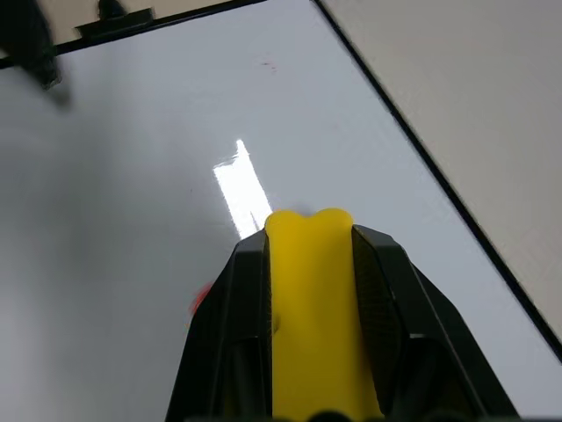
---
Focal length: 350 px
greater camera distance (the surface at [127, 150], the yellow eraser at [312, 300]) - the surface at [127, 150]
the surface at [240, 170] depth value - 12.8 centimetres
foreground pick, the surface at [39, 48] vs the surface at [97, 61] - the surface at [39, 48]
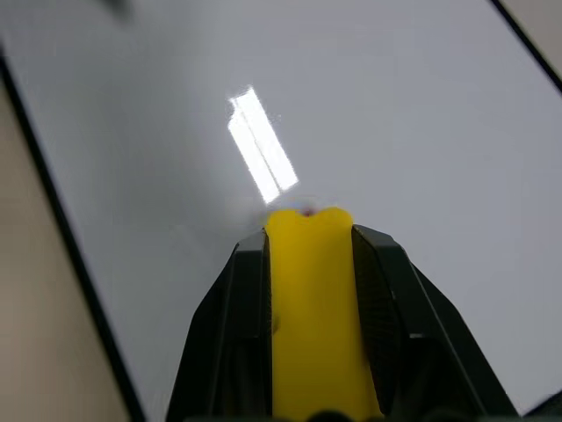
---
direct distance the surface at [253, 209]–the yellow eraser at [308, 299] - 4.9 centimetres
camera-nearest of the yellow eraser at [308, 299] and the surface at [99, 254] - the yellow eraser at [308, 299]
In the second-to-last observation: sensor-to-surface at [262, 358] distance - 6.2 centimetres
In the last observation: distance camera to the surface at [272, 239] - 9.6 centimetres
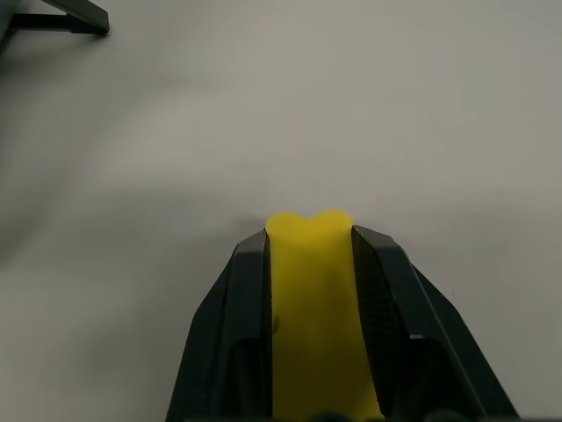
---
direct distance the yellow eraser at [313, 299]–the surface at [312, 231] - 1.9 centimetres
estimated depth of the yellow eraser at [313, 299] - 9.2 centimetres
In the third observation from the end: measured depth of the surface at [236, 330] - 6.1 centimetres
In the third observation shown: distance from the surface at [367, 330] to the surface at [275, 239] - 3.4 centimetres
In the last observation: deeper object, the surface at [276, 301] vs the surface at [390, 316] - the surface at [276, 301]
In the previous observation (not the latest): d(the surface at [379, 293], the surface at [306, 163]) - 7.2 centimetres
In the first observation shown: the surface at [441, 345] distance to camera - 6.0 centimetres
